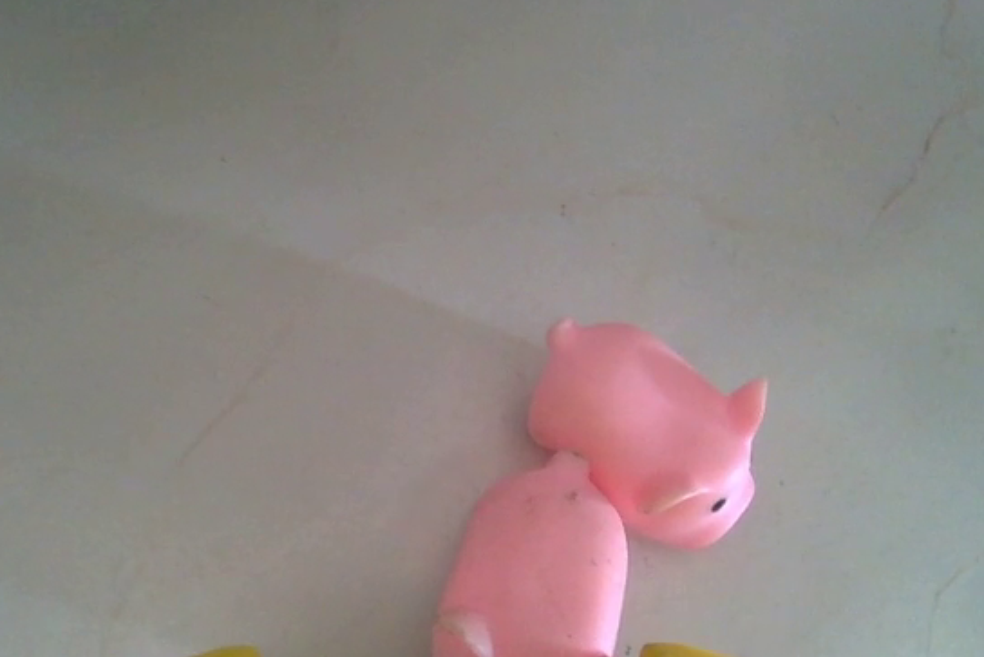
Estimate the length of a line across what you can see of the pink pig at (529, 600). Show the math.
True span ~ 3.0 cm
Edges: (440, 604), (622, 596)
Span in the image = sqrt((622 - 440)**2 + (604 - 596)**2) = 182 px
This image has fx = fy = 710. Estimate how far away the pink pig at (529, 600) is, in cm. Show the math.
Distance from the camera = focal length * true span / span in the image = 710 * 3.0 / 182 = 11.7 cm
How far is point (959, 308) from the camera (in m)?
0.162
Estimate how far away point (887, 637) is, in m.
0.140
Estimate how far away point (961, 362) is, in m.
0.158
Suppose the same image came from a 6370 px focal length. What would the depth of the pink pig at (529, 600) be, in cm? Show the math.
Distance from the camera = focal length * true span / span in the image = 6370 * 3.0 / 182 = 105.0 cm
